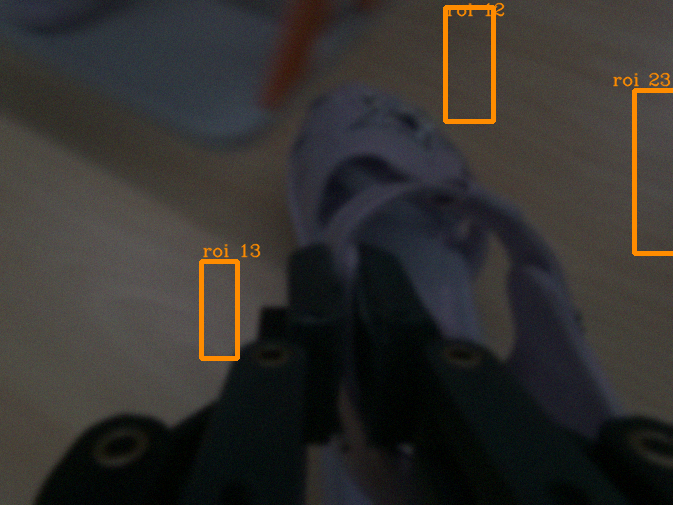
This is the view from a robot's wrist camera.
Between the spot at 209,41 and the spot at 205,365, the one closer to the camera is the spot at 205,365.
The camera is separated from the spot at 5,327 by 17.1 centimetres.
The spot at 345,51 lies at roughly 28.3 centimetres from the camera.
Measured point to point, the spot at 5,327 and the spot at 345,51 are 23.5 centimetres apart.
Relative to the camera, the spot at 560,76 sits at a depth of 28.8 centimetres.
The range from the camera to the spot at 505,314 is 19.9 centimetres.
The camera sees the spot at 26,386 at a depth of 16.1 centimetres.
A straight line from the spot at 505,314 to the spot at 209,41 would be 22.2 centimetres long.
